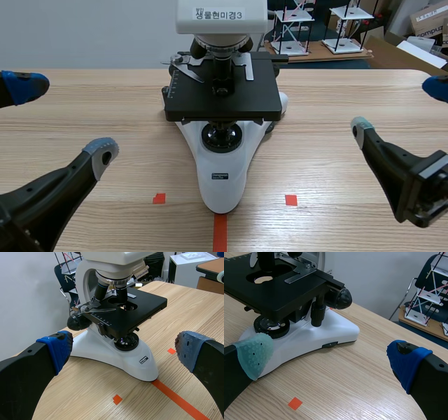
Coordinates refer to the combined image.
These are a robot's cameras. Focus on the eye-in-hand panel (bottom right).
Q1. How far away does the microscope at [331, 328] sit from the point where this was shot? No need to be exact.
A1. About 0.39 m.

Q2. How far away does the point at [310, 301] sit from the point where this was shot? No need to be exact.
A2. About 0.33 m.

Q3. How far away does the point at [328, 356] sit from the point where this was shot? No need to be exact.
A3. About 0.40 m.

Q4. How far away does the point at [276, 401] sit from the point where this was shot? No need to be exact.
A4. About 0.31 m.

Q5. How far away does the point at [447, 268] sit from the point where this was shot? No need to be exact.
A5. About 0.90 m.

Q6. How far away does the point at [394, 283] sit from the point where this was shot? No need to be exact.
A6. About 1.36 m.

